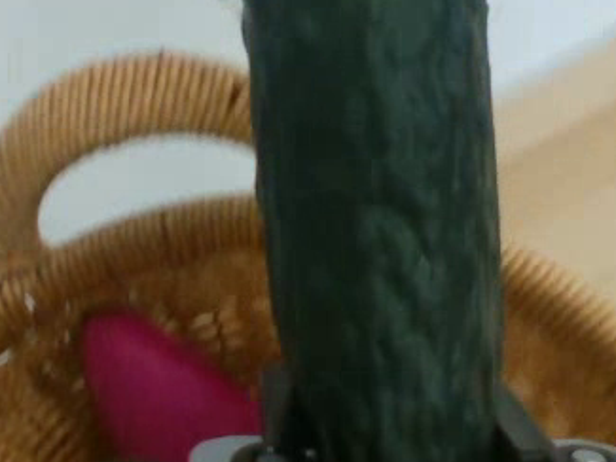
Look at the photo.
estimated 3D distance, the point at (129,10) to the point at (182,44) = 3 cm
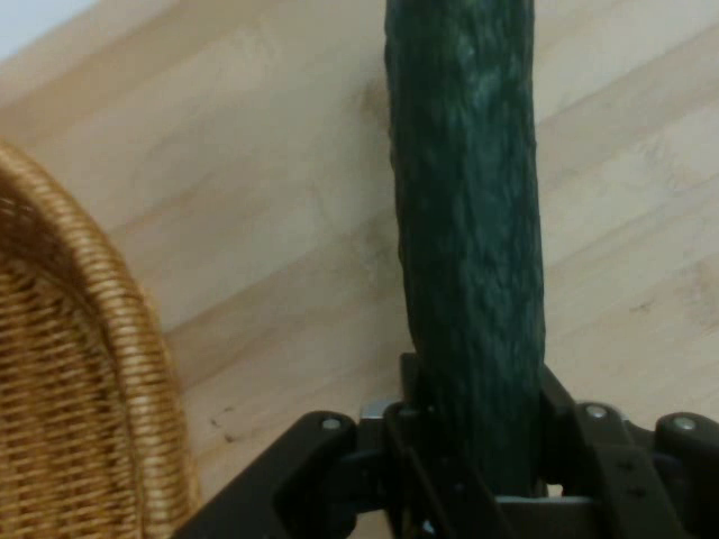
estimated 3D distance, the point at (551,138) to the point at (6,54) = 20 cm
